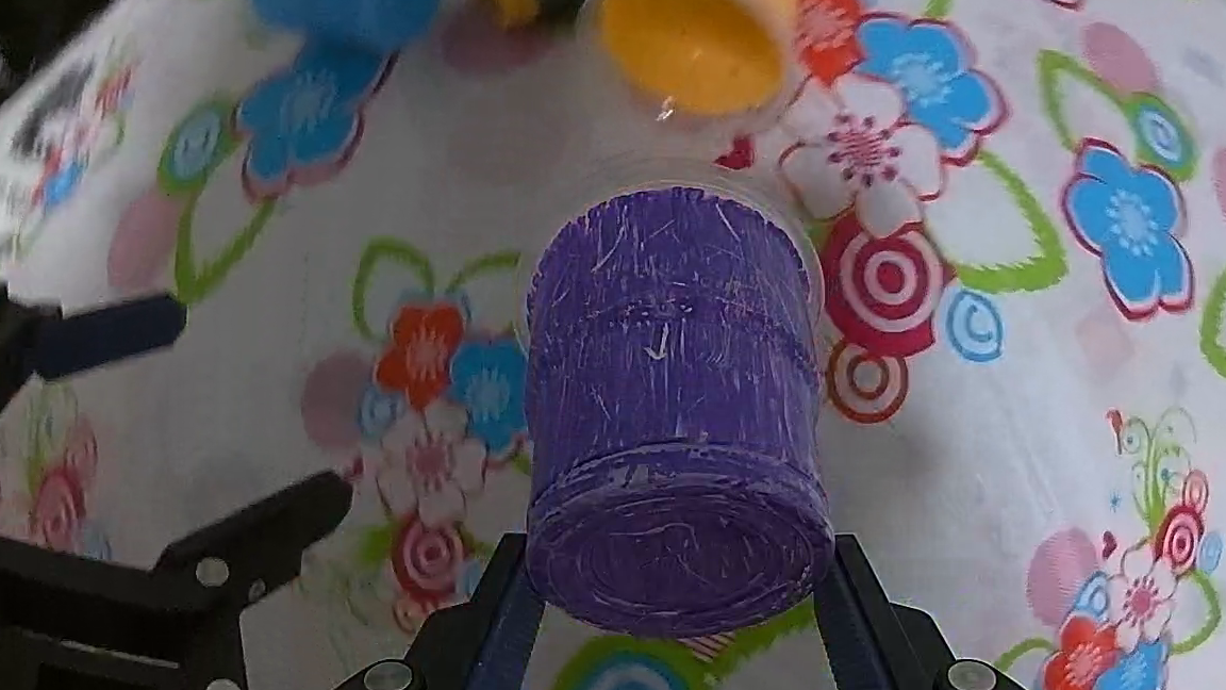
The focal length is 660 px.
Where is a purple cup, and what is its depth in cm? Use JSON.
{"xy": [675, 302], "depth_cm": 10.8}
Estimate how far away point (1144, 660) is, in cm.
19.8
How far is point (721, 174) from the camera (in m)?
0.23
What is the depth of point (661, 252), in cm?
11.6
